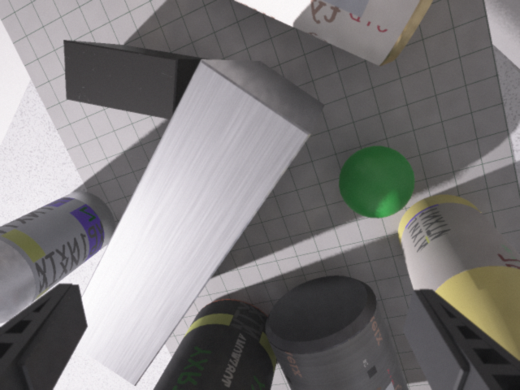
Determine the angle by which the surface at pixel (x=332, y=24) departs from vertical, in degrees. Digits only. 37
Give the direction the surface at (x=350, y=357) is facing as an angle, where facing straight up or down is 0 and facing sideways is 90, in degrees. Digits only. 28
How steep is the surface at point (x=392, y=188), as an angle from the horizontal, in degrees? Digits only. 22
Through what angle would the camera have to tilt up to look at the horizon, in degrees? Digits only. 67
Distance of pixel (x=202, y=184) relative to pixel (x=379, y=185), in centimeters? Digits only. 9.9
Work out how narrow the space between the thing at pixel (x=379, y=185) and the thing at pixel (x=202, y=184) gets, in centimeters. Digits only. 2.9
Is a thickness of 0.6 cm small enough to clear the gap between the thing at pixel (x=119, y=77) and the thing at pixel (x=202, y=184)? Yes
